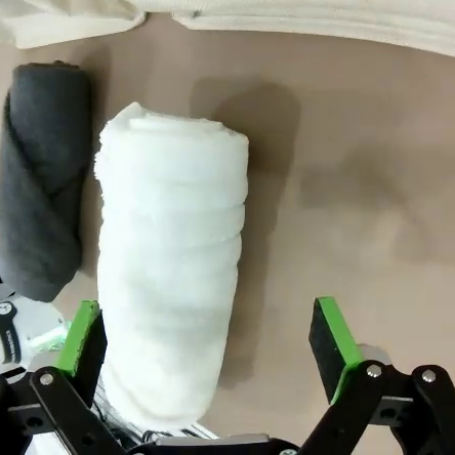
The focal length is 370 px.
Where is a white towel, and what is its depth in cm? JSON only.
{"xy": [171, 271], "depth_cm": 19.4}
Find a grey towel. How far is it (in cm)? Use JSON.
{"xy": [43, 190], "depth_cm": 29.6}
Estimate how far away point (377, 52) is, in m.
0.170
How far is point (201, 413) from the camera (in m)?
0.231
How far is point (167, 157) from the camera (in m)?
0.179
